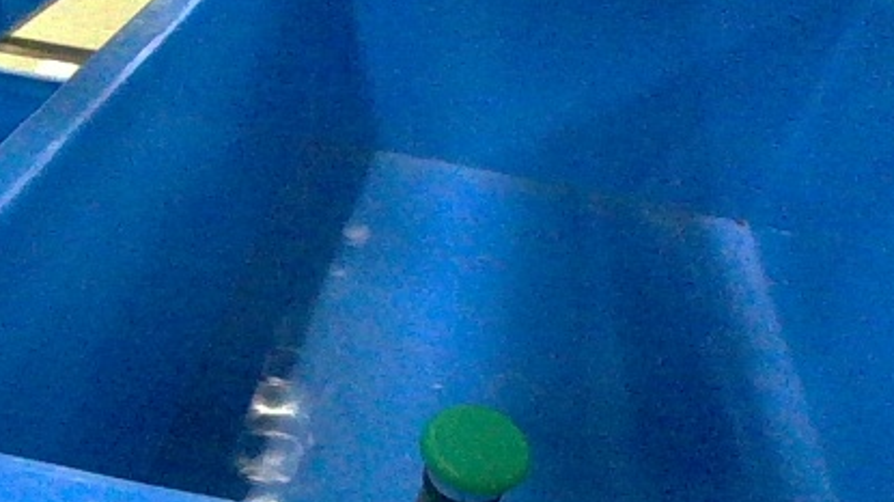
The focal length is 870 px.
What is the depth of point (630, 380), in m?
0.466
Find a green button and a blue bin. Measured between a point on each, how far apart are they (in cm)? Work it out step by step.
Green button: at (477, 453), depth ≈ 29.5 cm
Blue bin: at (386, 177), depth ≈ 58.5 cm
Offset in the image plane ≈ 15.6 cm
Depth offset = 58.5 - 29.5 = 29.0 cm
Distance = √(offset in the image plane² + depth offset²) = √(15.6² + 29.0²) = 32.9 cm
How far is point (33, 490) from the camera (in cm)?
15.2
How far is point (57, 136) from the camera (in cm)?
24.7
